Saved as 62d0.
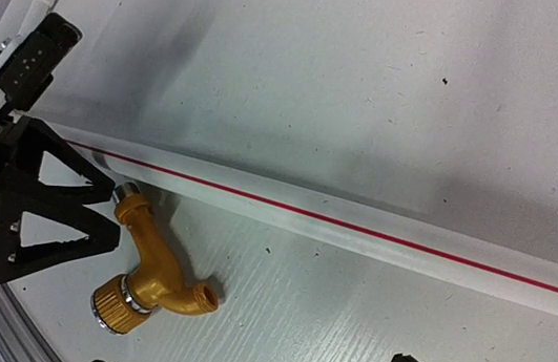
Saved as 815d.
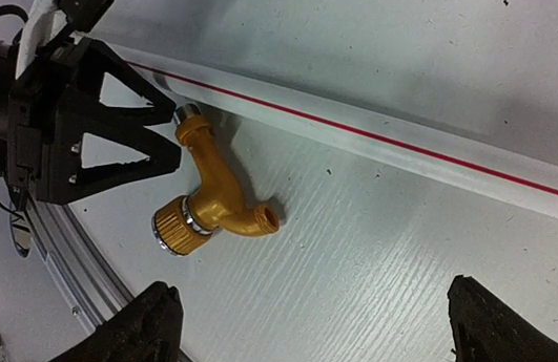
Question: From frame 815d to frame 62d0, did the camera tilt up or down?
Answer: Up

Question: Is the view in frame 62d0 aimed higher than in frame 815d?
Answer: Yes

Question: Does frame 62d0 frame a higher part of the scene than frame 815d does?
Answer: Yes

